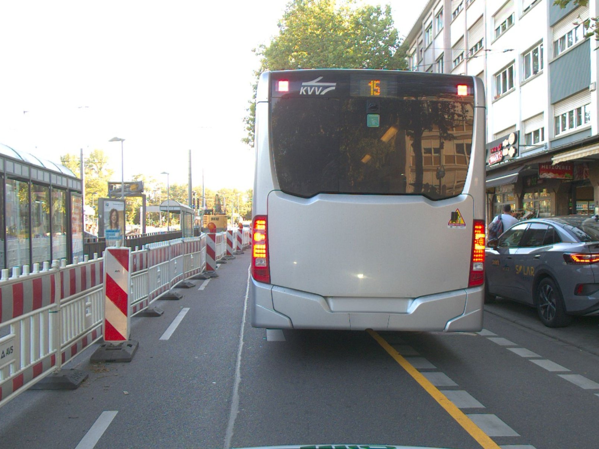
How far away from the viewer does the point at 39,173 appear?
43.3 ft

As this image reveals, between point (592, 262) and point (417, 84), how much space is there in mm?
4007

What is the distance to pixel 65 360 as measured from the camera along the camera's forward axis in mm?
6090

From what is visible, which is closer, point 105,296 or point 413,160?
point 413,160

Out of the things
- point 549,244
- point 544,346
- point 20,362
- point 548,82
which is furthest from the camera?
point 548,82

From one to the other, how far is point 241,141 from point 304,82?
37.8m

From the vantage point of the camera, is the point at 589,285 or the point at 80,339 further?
the point at 589,285

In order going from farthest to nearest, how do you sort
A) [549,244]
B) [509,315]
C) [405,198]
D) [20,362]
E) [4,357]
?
[509,315] > [549,244] > [405,198] > [20,362] > [4,357]

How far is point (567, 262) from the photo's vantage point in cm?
857

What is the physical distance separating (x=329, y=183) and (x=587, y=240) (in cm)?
443

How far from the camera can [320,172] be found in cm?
628

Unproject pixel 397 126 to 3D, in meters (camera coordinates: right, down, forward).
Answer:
(1.01, -0.97, 6.24)

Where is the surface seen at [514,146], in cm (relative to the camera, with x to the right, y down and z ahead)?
(795, -275, 2207)

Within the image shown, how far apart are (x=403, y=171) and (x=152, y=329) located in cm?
443

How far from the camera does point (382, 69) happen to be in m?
6.36

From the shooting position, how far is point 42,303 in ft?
17.4

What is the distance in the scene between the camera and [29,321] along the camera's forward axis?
4972 mm

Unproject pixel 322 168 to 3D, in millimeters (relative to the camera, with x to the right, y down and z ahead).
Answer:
(241, -547, 6255)

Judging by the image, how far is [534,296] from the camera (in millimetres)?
9573

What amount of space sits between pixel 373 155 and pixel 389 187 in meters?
0.36

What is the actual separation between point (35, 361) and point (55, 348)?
0.41 metres

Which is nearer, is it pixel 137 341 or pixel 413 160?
pixel 413 160

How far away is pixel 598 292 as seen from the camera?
8.19m
